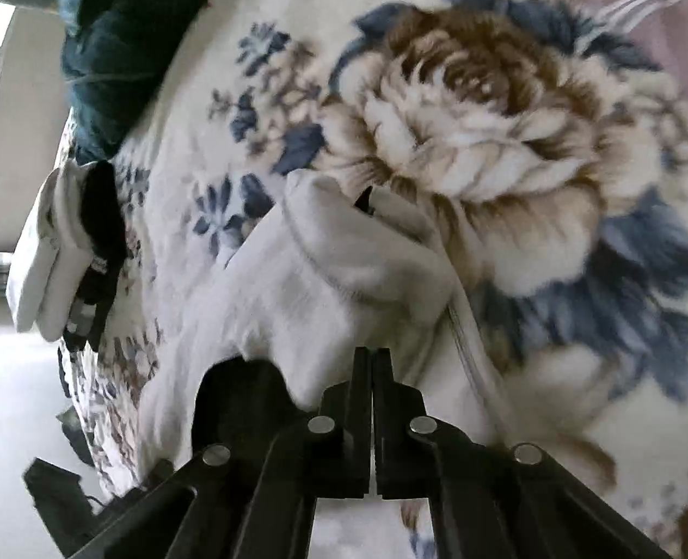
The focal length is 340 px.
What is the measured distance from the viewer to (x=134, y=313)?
17.08 inches

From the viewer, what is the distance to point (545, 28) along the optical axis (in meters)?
0.131

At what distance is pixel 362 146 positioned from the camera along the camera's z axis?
0.211 m

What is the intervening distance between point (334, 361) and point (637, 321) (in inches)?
6.18

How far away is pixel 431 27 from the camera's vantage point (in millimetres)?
175

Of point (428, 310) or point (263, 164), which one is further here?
point (263, 164)

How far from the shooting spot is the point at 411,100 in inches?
7.45

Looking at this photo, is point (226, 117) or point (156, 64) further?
point (156, 64)

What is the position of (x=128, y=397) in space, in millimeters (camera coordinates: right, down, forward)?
(-406, 220, 496)

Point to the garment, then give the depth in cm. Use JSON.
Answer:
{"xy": [318, 293], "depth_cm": 15.6}

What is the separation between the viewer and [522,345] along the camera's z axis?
15.7 centimetres

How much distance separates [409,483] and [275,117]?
277mm

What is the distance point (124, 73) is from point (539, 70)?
53.3cm

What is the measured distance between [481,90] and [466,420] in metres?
0.190

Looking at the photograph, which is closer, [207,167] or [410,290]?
[410,290]

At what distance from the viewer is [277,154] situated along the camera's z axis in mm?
255

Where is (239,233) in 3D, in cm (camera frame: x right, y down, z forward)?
(-9.3, -4.0, 28.2)

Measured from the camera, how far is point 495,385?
15.3cm
